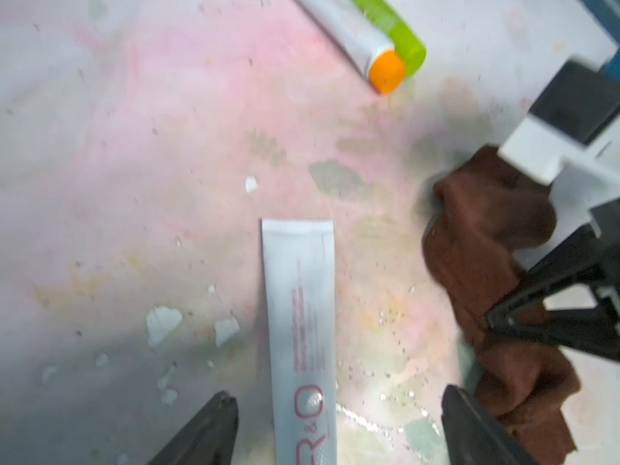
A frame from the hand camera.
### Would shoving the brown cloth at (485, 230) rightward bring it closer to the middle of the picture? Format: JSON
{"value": "no"}

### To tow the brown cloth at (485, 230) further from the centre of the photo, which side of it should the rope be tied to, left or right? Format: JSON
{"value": "right"}

